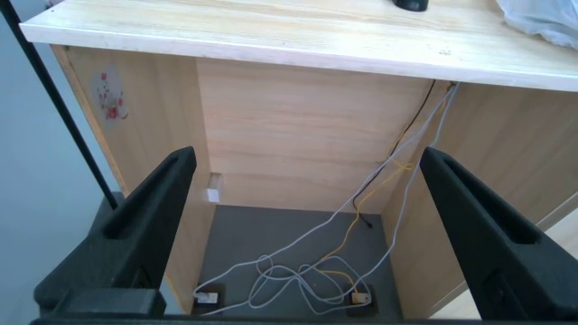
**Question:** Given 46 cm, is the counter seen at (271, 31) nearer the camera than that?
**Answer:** Yes

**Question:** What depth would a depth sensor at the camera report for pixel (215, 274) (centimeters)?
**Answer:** 112.2 cm

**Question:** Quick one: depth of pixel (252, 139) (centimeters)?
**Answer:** 104.8 cm

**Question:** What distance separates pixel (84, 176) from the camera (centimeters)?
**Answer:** 119.2 cm

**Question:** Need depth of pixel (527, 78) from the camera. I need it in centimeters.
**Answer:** 29.9 cm

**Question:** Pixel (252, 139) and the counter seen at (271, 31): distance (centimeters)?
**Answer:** 74.0 cm

